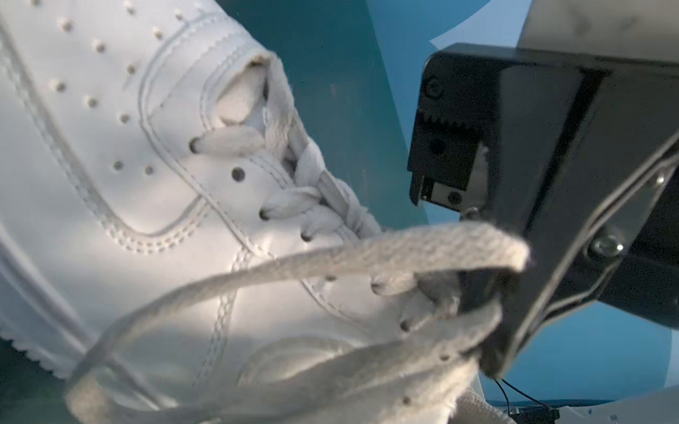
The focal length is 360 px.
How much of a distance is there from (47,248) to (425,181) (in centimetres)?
13.6

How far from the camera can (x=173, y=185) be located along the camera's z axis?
0.09 metres

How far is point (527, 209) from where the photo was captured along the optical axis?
0.09 meters

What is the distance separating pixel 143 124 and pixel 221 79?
0.083 ft

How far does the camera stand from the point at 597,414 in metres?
0.45

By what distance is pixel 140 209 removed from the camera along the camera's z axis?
0.09 metres

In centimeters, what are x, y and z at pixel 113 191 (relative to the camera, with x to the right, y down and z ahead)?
(-5.8, -0.5, 8.4)

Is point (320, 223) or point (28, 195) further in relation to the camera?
point (320, 223)

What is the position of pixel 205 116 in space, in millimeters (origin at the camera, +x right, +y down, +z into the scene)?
(-38, -25, 97)

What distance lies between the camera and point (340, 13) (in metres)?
0.43

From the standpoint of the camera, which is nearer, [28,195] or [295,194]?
[28,195]

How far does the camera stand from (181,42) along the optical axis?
0.317 feet

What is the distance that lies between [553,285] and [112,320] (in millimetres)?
106

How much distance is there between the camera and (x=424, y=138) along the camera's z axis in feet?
0.48

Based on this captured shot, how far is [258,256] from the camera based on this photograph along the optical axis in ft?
0.34

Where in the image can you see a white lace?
(342, 264)

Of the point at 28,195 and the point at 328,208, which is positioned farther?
the point at 328,208
